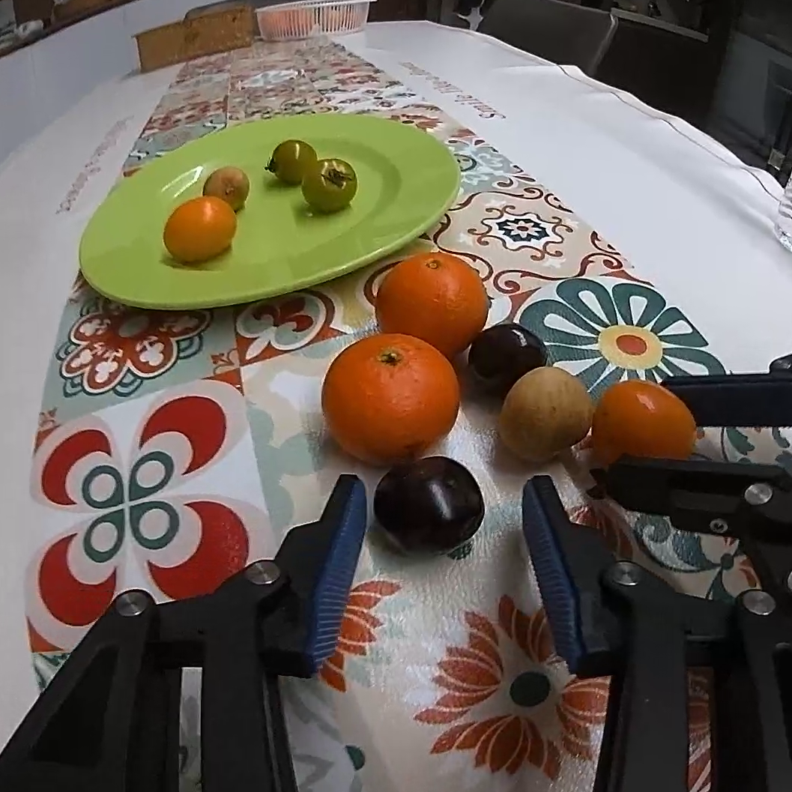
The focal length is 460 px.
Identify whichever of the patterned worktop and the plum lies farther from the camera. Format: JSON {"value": "patterned worktop"}
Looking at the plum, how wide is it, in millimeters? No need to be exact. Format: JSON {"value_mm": 29}
